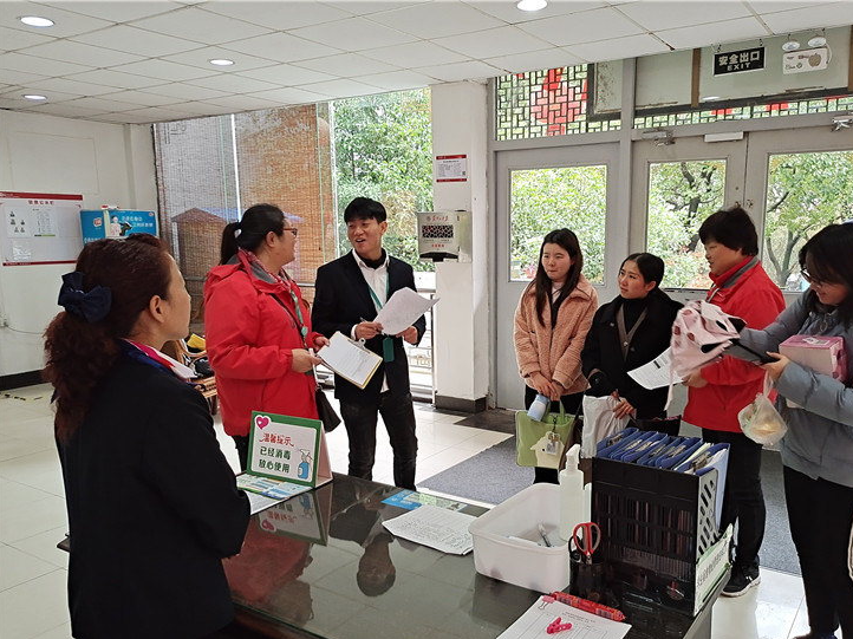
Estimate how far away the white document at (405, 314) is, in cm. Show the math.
Edges: (382, 333), (422, 295)
Actual size ≈ 21.4 cm
Size in pixels = sqrt((422 - 382)^2 + (333 - 295)^2) = 55 px
Focal length ≈ 710 px
Distance = focal length * actual size / size in pixels = 710 * 21.4 / 55 = 276.3 cm
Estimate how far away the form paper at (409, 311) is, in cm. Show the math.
Edges: (382, 333), (423, 295)
Actual size ≈ 21.5 cm
Size in pixels = sqrt((423 - 382)^2 + (333 - 295)^2) = 56 px
Distance = focal length * actual size / size in pixels = 710 * 21.5 / 56 = 272.6 cm
